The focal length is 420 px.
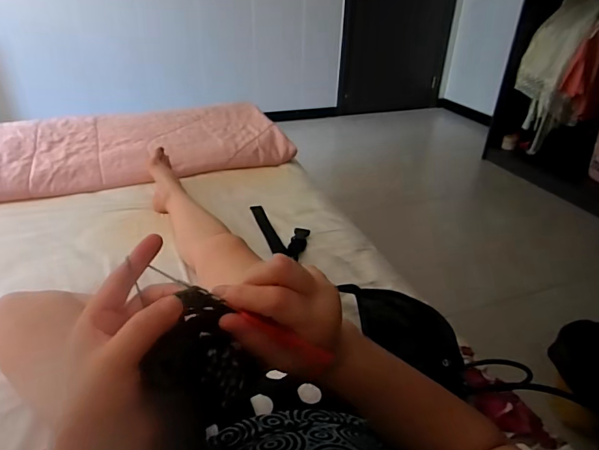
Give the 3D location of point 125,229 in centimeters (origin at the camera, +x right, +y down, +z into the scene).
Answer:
(-41.6, 1.0, 99.5)

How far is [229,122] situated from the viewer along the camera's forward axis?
146.9cm

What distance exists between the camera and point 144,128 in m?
1.391

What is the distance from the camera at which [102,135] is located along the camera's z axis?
131.8cm

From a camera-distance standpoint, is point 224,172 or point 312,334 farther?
point 224,172

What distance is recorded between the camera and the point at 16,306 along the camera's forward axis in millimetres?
592

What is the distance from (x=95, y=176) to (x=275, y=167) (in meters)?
0.508

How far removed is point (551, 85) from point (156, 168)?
2.312 m

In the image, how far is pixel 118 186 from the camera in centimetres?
116.6

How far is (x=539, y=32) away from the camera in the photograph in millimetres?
2411

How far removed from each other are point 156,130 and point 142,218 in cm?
44.8

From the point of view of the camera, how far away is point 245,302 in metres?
0.251

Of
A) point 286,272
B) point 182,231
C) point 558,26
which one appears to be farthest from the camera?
point 558,26

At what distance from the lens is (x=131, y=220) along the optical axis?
1.030m

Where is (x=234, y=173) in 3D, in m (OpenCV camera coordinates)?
(-0.192, -0.151, 1.237)

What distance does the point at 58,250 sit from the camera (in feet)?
3.000

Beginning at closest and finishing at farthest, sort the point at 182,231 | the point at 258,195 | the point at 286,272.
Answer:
the point at 286,272 < the point at 182,231 < the point at 258,195

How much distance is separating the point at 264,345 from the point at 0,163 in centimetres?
117.0

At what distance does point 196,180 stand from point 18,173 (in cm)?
45.3

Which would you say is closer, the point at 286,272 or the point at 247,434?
the point at 286,272

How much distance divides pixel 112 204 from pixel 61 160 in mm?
220

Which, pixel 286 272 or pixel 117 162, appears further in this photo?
pixel 117 162

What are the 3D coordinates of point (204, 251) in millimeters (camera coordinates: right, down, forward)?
(-184, 51, 811)
